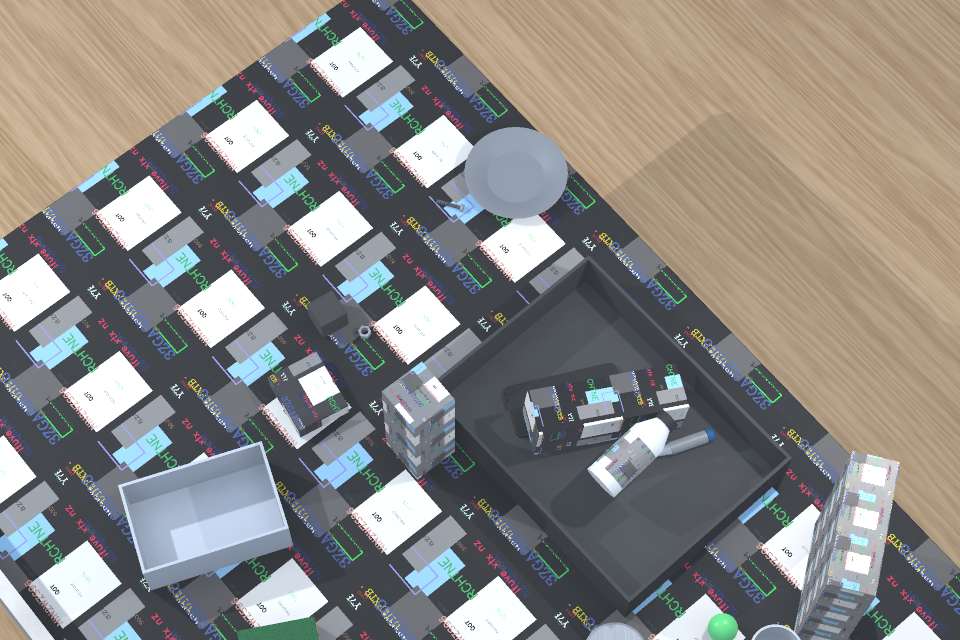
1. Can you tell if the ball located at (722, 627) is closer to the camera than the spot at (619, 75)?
yes
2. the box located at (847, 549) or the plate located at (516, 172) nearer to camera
the box
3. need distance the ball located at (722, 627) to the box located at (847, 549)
roughly 0.28 m
